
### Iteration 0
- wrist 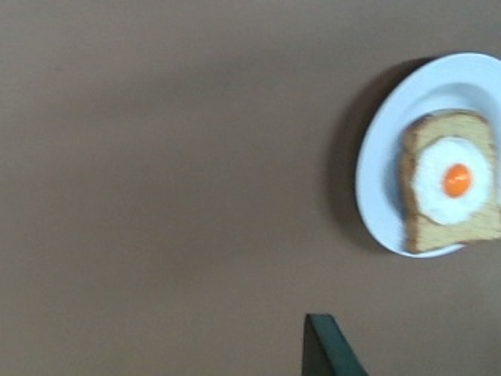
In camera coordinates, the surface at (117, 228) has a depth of 52.8 centimetres.
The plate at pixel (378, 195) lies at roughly 61.3 centimetres from the camera.

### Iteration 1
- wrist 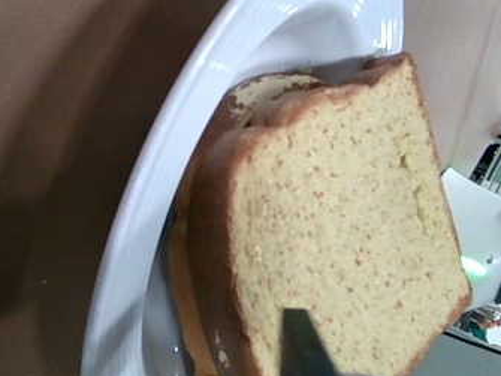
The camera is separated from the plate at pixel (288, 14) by 17.8 centimetres.
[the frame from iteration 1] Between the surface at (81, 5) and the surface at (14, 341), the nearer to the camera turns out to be the surface at (81, 5).
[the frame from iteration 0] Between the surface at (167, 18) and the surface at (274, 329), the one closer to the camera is the surface at (167, 18).

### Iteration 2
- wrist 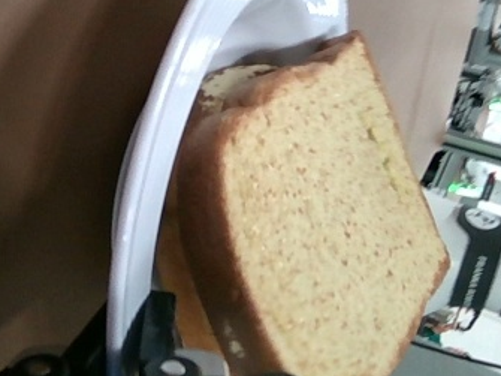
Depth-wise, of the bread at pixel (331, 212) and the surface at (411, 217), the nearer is the bread at pixel (331, 212).

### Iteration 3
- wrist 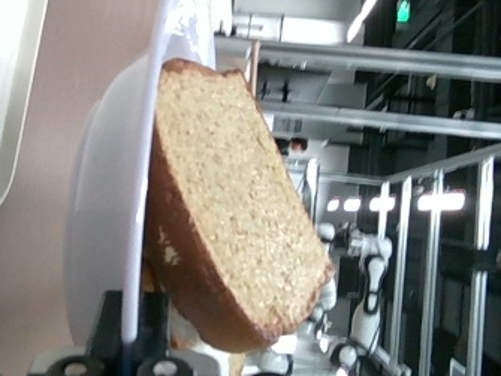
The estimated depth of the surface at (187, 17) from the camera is 24.6 centimetres.
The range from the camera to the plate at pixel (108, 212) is 14.7 centimetres.
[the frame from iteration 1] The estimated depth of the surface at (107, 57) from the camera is 15.6 centimetres.
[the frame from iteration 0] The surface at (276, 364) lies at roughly 67.3 centimetres from the camera.

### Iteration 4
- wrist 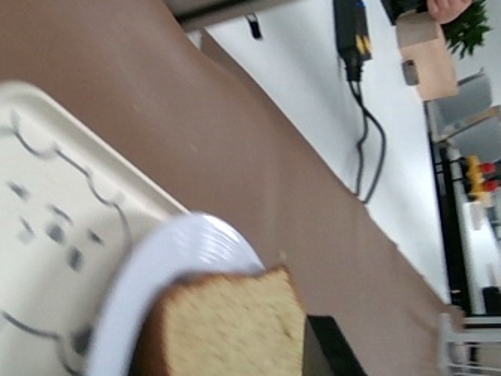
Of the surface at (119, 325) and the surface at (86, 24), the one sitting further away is the surface at (86, 24).
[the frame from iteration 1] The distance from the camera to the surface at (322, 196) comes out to 20.6 centimetres.
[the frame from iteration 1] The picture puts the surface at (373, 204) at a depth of 22.7 centimetres.
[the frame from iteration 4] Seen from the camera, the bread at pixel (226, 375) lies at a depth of 29.7 centimetres.
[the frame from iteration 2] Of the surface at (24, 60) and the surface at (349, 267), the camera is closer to the surface at (24, 60).
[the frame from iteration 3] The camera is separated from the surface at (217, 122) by 19.8 centimetres.
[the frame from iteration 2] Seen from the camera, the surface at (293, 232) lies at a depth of 18.4 centimetres.
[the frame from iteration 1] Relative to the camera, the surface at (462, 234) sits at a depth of 73.3 centimetres.
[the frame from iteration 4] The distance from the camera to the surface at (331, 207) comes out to 70.4 centimetres.
